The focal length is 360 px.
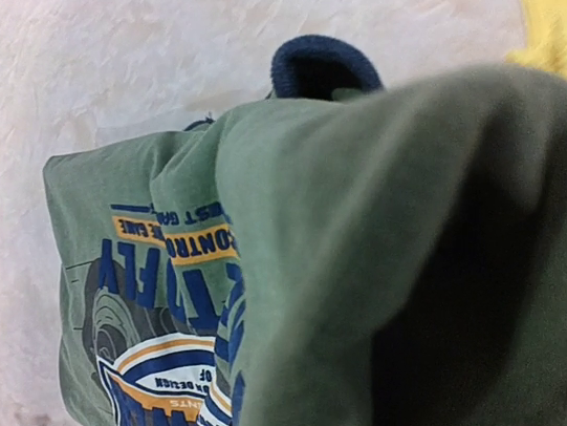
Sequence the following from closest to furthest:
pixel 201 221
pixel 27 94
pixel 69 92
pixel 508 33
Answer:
pixel 201 221 < pixel 508 33 < pixel 69 92 < pixel 27 94

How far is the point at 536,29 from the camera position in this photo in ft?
0.44

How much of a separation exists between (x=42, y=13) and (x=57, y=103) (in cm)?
12.3

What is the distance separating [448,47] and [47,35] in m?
0.33

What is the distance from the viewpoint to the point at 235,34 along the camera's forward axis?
7.54 inches

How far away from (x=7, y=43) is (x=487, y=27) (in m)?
0.43

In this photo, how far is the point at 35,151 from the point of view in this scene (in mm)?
249

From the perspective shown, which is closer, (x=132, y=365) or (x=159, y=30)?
(x=132, y=365)

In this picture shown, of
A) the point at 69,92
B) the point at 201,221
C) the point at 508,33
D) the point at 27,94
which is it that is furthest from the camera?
the point at 27,94

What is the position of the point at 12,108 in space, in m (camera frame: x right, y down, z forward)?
(-0.260, -0.103, 0.266)

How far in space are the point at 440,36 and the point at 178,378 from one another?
209 millimetres

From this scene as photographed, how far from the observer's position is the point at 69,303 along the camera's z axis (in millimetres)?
191

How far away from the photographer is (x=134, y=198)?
5.99 inches

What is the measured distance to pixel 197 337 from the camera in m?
0.14

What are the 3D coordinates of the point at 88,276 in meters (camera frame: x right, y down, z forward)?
(-0.108, 0.035, 0.177)

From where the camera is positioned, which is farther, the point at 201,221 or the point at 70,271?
the point at 70,271

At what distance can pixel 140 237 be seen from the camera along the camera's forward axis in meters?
0.15

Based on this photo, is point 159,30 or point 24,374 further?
point 24,374

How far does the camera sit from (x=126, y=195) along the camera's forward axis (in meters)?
0.16

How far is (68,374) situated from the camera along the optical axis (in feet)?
0.67

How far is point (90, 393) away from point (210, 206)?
0.17 m

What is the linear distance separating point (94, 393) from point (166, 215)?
147mm

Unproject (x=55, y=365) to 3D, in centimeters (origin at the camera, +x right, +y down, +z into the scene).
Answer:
(-19.4, 13.0, 24.2)
